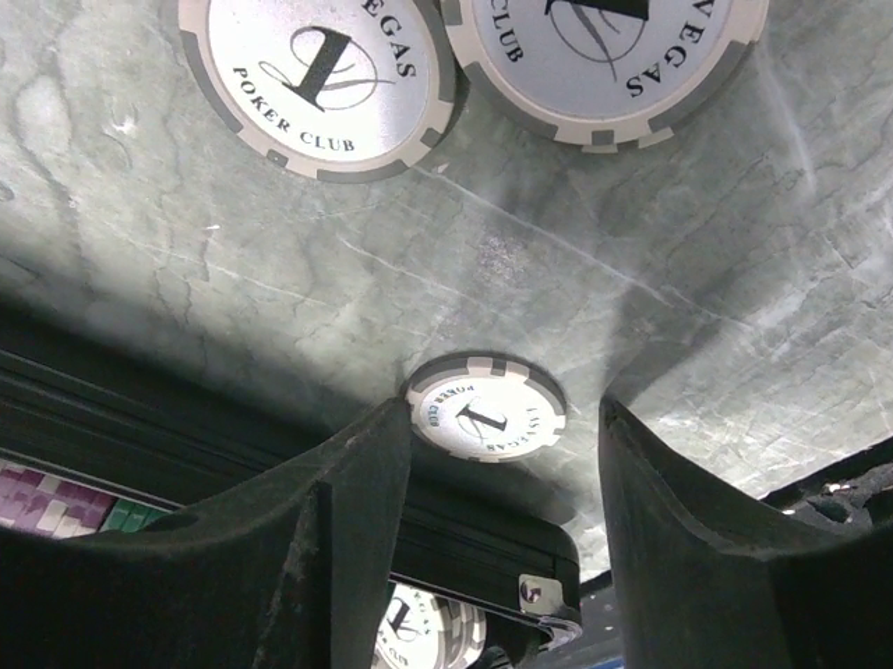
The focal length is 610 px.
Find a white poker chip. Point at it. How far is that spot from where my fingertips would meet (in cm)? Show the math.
Where the fingertips would meet: pixel (502, 408), depth ≈ 14.9 cm
White poker chip: pixel (324, 73), depth ≈ 9.0 cm
Ahead = object depth - fingertip depth = 9.0 - 14.9 = -5.9 cm
Right of the fingertips ≈ -2.4 cm
Down from the fingertips ≈ -5.7 cm
Distance = √(ahead² + right² + down²) = √((-5.9)² + (-2.4)² + (-5.7)²) = 8.5 cm
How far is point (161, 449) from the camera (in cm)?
12.7
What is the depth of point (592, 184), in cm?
10.5
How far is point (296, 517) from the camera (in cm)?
7.4
